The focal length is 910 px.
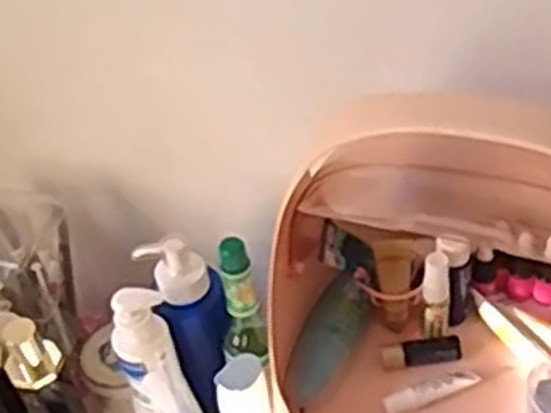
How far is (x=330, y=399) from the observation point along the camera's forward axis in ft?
2.328

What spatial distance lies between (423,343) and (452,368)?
0.033 metres

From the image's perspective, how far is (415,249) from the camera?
0.701m

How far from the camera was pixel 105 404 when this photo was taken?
0.866 meters

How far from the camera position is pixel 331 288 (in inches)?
30.57

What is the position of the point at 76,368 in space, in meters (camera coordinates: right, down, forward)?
(-0.194, 0.159, 0.885)

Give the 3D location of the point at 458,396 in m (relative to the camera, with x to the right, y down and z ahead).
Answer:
(0.142, 0.147, 0.696)

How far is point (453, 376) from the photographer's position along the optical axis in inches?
27.65

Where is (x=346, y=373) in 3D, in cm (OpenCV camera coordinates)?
(5.7, 13.5, 72.5)

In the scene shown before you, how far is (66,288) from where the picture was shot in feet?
2.845

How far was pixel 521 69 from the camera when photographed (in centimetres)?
70.8

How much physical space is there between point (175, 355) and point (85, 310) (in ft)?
0.616

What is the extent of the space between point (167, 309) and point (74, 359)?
6.76 inches

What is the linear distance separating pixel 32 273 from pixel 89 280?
12.2 centimetres

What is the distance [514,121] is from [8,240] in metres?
0.491

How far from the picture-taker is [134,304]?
0.719 meters

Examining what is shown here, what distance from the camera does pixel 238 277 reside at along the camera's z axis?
71.5 cm

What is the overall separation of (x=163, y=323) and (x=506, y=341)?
28.2cm
